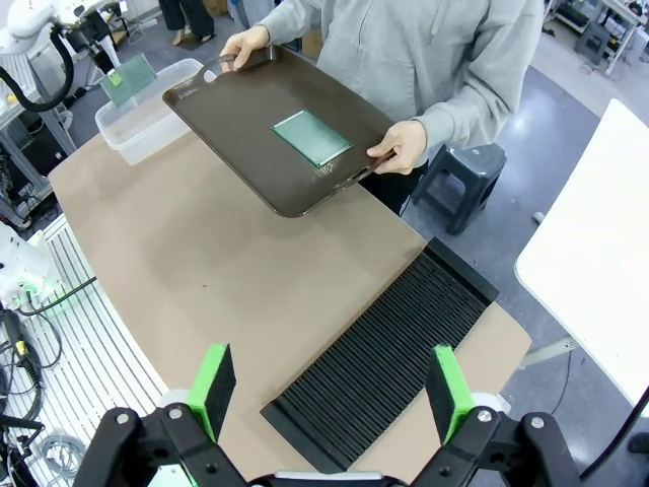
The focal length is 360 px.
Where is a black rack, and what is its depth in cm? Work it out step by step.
Position in the image: (380, 349)
Edges: (351, 325), (418, 392)
Size in pixels = √((418 − 351)² + (392 − 325)²) = 95 px
True size ≈ 17.8 cm
Distance from the camera = focal length × true size ÷ size in pixels = 360 × 17.8 ÷ 95 = 67.5 cm
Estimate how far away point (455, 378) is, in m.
0.11
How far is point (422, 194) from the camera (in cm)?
179.3
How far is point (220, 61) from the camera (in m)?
0.66
